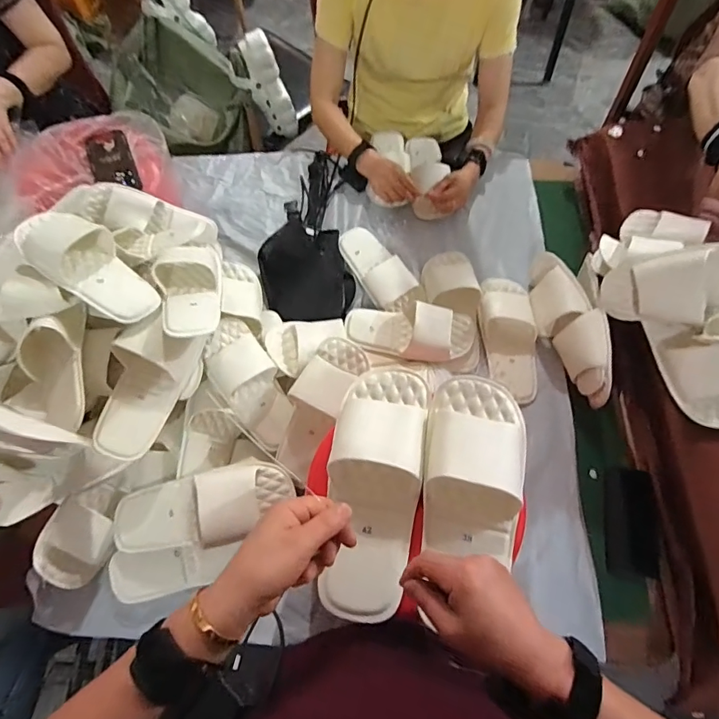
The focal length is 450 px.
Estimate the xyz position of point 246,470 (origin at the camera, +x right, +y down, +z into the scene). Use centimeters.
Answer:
(-17.4, 17.1, 68.8)

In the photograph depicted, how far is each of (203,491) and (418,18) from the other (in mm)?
1015

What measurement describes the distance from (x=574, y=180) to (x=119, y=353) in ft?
3.212

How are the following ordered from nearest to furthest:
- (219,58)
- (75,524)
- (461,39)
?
(75,524) → (461,39) → (219,58)

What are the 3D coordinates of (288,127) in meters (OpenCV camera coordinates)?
(-0.208, -0.678, 1.303)

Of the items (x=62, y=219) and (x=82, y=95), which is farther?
(x=82, y=95)

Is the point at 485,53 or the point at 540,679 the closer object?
the point at 540,679

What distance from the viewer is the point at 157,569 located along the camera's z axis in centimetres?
70.3

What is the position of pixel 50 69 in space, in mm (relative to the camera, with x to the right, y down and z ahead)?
(-747, -702, 1081)

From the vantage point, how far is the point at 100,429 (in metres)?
0.646

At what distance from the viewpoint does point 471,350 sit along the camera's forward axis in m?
0.818

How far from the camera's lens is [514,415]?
0.524 meters

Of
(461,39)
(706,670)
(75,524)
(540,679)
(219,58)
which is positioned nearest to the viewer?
(540,679)

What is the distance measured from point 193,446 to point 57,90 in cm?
113.0

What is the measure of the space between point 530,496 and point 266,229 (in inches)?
28.81

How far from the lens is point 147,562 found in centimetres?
70.0

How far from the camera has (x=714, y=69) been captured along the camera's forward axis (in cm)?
82.8

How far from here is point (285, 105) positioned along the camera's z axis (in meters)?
1.258

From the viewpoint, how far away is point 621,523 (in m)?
0.771

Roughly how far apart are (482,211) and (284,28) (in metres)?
1.879

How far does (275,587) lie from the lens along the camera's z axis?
0.349 meters

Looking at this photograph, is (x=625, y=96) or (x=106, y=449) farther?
(x=625, y=96)

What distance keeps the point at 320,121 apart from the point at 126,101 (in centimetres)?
76.9
